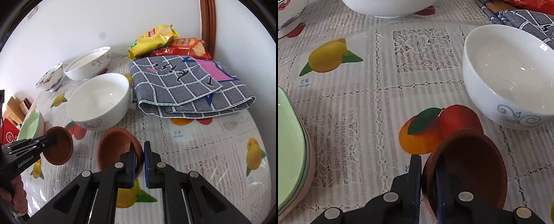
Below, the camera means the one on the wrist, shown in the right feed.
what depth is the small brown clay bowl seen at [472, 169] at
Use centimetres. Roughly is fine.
approx. 13 cm
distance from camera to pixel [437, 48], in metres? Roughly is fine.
approx. 0.24 m
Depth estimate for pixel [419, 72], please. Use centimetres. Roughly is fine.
approx. 22 cm
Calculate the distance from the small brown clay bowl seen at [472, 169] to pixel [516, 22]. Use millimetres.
approx. 221 mm
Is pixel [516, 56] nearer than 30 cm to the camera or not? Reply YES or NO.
YES
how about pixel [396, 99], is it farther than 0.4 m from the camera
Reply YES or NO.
NO
